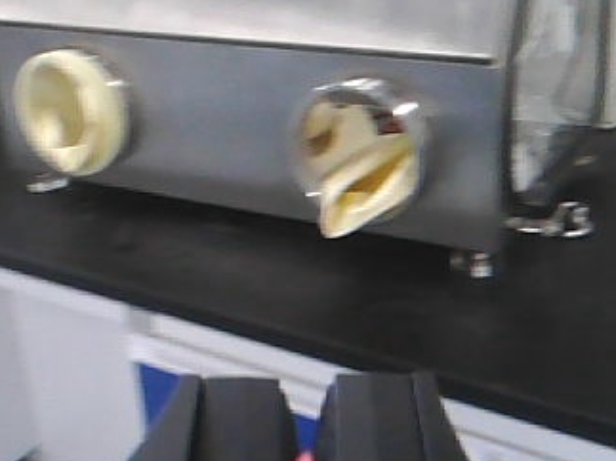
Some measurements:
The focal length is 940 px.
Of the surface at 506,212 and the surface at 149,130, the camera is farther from the surface at 149,130.
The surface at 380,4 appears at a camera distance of 88.1cm.
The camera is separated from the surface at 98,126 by 107.4cm.
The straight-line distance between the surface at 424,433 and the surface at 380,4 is 81.1cm.
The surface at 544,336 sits 85.4cm from the camera.
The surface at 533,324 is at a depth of 87.3cm.
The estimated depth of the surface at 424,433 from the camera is 10.7cm.
